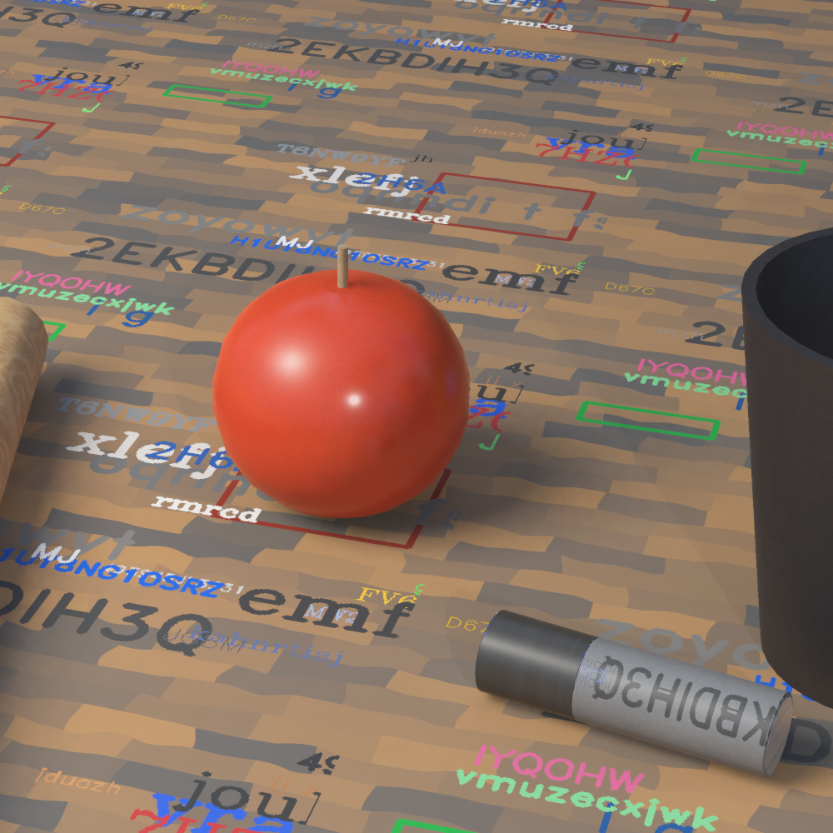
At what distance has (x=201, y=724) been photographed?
502 mm

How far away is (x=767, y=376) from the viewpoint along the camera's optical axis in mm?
483

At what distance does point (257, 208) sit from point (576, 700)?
0.929ft

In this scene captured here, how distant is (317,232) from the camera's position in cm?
72.2

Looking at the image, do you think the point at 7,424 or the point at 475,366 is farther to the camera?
the point at 475,366

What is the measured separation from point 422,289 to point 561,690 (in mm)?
216

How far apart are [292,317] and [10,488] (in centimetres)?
8.9

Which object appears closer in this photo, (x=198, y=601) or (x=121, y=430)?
(x=198, y=601)

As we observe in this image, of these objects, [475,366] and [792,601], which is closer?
[792,601]

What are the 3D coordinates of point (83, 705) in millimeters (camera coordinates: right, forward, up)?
(-71, 507, -62)

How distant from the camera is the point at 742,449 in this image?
24.06 inches

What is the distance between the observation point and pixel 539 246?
2.353 feet

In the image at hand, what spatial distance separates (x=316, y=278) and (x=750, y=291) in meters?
0.117

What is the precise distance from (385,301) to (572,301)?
13.9 cm

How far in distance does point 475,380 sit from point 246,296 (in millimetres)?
81

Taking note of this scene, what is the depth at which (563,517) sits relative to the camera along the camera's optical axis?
579 mm

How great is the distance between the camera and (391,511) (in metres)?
0.580

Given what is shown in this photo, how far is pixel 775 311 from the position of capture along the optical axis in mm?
513

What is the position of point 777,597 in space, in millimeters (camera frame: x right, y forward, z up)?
(78, 511, -39)

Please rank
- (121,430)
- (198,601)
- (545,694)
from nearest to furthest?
(545,694) < (198,601) < (121,430)

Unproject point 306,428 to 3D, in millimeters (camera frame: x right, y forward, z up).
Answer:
(-25, 544, -3)

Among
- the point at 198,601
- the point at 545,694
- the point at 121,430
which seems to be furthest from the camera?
the point at 121,430

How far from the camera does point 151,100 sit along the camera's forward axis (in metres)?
0.815
